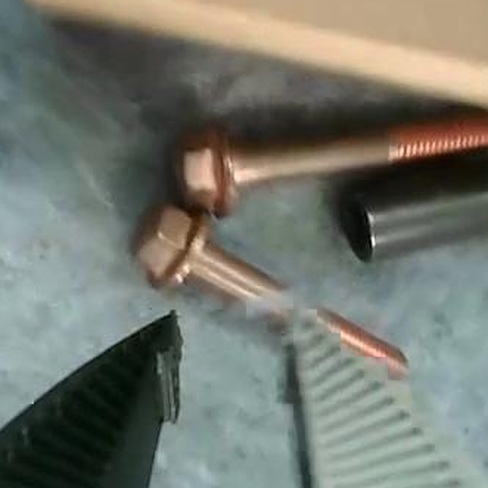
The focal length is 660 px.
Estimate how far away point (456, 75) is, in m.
0.10
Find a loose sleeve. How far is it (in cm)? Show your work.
Location: (431, 205)
Edges: (418, 161), (437, 245)
Apparent size = √((437 − 418)² + (245 − 161)²) = 86 px
Actual size ≈ 2.0 cm
Depth = focal length × actual size ÷ apparent size = 660 × 2.0 ÷ 86 = 15.3 cm
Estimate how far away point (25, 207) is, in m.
0.15
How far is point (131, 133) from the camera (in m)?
0.15
